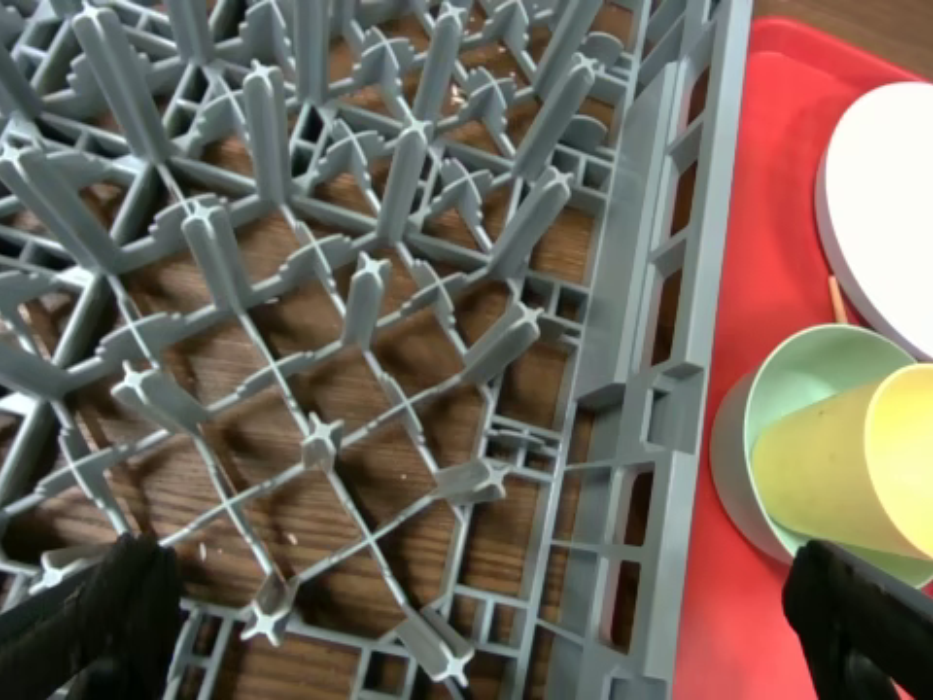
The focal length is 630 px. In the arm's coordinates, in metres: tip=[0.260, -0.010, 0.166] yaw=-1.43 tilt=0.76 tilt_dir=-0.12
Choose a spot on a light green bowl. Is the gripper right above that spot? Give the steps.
Light green bowl: at (832, 358)
Spot straight below the gripper: (384, 543)
Gap right in the picture: about 0.213 m
Gap up in the picture: about 0.088 m
Picture right, in the arm's axes = (cos(yaw), sin(yaw)) = (cos(-1.43), sin(-1.43)) = (0.140, -0.990)
Picture up, in the arm's axes = (-sin(yaw), cos(yaw)) = (0.990, 0.140)
Move = gap right * picture right + gap up * picture up = 0.213 * (0.140, -0.990) + 0.088 * (0.990, 0.140) = (0.117, -0.199) m
New position = tip + move = (0.260, -0.010) + (0.117, -0.199) = (0.377, -0.209) m
Distance to move = sqrt(0.117^2 + (-0.199)^2) = 0.231 m
Lined up (within 0.02 m)? 0.231 >= 0.02, so no
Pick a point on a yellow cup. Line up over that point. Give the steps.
Yellow cup: at (889, 467)
Spot straight below the gripper: (384, 543)
Gap right in the picture: about 0.181 m
Gap up in the picture: about 0.029 m
Picture right, in the arm's axes = (cos(yaw), sin(yaw)) = (cos(-1.43), sin(-1.43)) = (0.140, -0.990)
Picture up, in the arm's axes = (-sin(yaw), cos(yaw)) = (0.990, 0.140)
Move = gap right * picture right + gap up * picture up = 0.181 * (0.140, -0.990) + 0.029 * (0.990, 0.140) = (0.054, -0.175) m
New position = tip + move = (0.260, -0.010) + (0.054, -0.175) = (0.314, -0.185) m
Distance to move = sqrt(0.054^2 + (-0.175)^2) = 0.183 m
Already lined up (within 0.02 m)? 0.183 >= 0.02, so no
